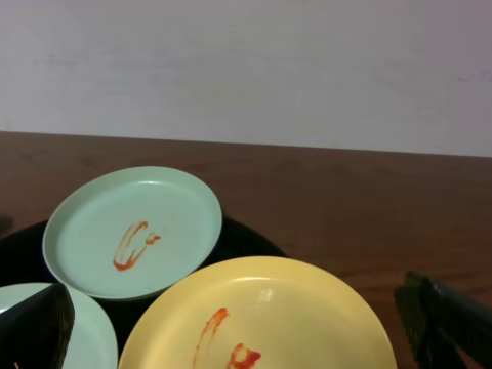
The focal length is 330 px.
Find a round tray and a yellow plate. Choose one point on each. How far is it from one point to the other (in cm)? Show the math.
Round tray: pixel (8, 264), depth: about 33.9 cm
Yellow plate: pixel (259, 313), depth: about 27.7 cm
Offset in the image plane: about 25.3 cm
Depth offset = 33.9 - 27.7 = 6.2 cm
Total distance = sqrt(offset in the image plane^2 + depth offset^2) = sqrt(25.3^2 + 6.2^2) = 26.0 cm
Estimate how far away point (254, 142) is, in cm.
61.4
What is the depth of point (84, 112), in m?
0.63
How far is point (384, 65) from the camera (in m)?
0.53
